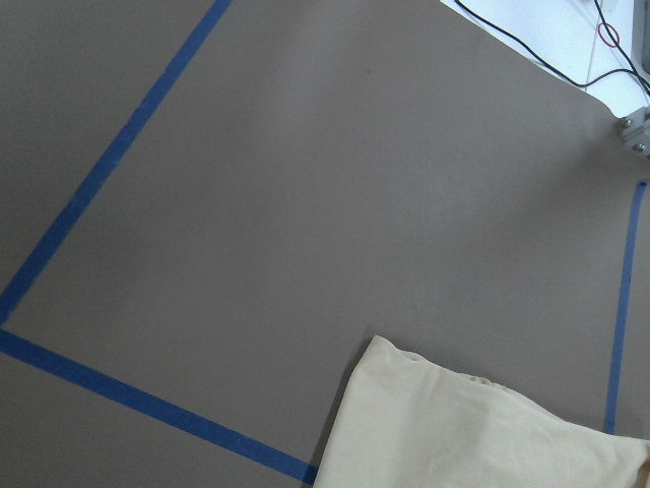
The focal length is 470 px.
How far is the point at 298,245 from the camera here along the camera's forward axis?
0.311 meters

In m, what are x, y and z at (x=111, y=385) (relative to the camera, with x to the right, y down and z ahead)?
(-0.114, 0.074, 0.251)

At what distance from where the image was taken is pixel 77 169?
27.8cm

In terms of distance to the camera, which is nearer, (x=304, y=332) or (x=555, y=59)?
(x=304, y=332)

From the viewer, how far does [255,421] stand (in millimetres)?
271

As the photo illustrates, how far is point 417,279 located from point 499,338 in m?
0.075

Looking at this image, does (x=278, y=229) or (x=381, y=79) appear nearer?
(x=278, y=229)

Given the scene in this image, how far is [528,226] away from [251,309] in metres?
0.237

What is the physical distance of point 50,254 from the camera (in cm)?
26.0

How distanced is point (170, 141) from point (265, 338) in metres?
0.138

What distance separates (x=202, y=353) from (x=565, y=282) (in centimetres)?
28.7

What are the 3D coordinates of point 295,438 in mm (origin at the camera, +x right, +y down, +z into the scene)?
(-18, 112, 275)

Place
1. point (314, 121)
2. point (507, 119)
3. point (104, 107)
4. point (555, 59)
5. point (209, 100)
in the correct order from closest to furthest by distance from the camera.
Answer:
point (104, 107)
point (209, 100)
point (314, 121)
point (507, 119)
point (555, 59)

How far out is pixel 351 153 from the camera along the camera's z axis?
347 millimetres

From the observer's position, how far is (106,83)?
0.299 metres

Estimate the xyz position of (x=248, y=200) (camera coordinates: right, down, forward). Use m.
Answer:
(-0.050, -0.030, 0.308)

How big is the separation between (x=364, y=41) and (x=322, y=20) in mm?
37

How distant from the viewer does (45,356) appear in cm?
24.5

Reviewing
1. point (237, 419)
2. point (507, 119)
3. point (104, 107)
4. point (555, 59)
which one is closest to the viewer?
point (237, 419)

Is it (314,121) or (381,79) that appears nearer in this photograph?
(314,121)

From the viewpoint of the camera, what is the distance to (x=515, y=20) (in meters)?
0.625

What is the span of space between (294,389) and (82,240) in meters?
0.149

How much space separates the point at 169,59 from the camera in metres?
0.319
